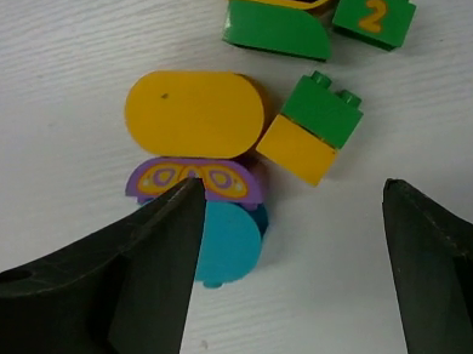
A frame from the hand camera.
Do the gripper's fingertips sit within 15 centimetres of the green-and-yellow brick at (311, 129), measured in a straight line? yep
Does forward motion of 16 centimetres put the gripper's fingertips on the far side of the point level with the green wedge at (274, 32)? yep
With respect to the picture, does the green-and-yellow brick at (311, 129) head down or up to reach the green wedge at (274, 32)? up
